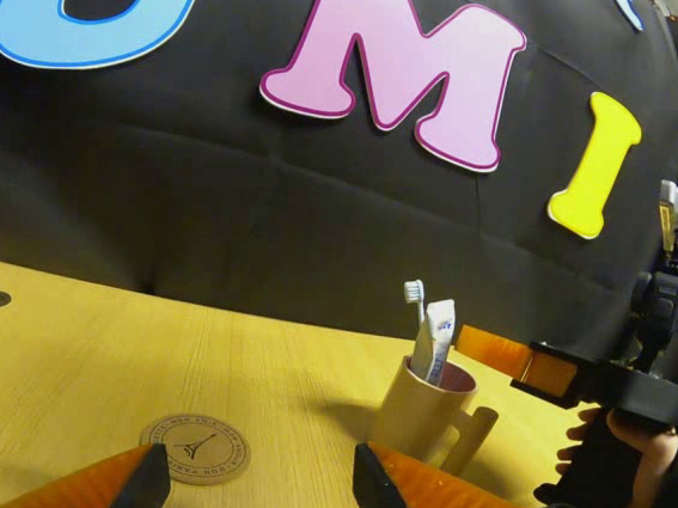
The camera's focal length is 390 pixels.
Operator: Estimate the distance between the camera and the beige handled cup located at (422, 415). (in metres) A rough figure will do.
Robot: I'd say 0.28 meters.
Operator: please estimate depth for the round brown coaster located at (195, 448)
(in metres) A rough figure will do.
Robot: Around 0.25 meters.
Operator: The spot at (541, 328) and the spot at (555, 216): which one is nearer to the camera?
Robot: The spot at (555, 216).
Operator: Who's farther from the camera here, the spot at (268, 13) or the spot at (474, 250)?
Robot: I think the spot at (474, 250).
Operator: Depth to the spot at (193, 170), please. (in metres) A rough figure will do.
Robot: About 0.43 meters.
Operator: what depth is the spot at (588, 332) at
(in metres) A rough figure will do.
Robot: Roughly 0.73 meters.
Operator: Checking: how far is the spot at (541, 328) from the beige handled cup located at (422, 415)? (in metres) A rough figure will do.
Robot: Around 0.53 meters, point to point.
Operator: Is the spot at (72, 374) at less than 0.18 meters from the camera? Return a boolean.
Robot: false
